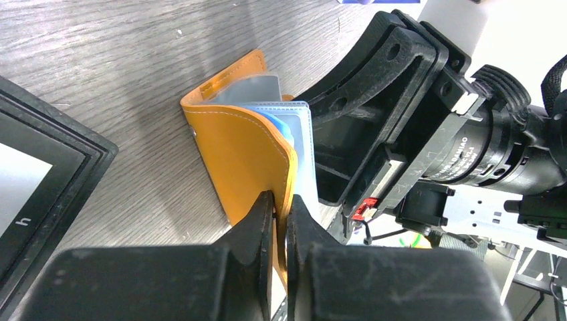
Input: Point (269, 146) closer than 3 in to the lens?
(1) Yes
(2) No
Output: 2
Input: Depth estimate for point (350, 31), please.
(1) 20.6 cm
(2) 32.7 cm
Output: 2
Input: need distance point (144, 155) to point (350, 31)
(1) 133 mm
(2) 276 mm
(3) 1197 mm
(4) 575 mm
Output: 2
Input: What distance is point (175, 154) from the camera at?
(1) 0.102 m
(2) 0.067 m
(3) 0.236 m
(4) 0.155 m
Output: 4
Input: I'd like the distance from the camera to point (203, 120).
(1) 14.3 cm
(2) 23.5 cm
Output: 1
